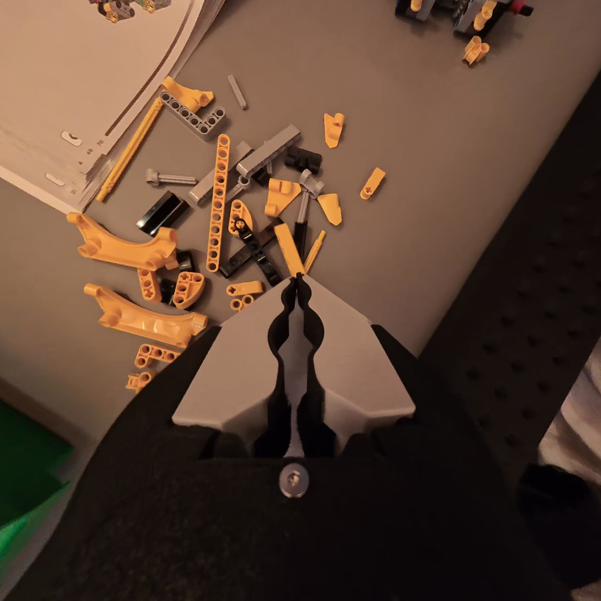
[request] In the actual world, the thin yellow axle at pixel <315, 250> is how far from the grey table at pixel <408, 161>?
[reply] 0.10 metres
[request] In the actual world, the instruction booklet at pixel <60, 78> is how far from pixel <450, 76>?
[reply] 0.28 metres
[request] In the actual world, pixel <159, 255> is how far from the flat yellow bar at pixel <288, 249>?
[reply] 0.08 metres
